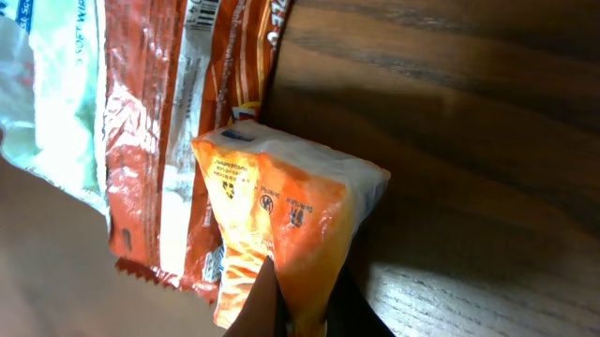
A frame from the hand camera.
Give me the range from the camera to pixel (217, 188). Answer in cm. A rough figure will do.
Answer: around 8 cm
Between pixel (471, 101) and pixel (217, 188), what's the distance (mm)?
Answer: around 67 mm
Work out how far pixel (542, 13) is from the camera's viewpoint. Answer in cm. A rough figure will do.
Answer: around 6 cm
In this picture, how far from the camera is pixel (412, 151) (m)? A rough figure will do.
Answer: around 0.08 m
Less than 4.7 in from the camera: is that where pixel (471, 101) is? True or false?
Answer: true
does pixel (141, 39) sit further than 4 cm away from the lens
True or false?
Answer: true
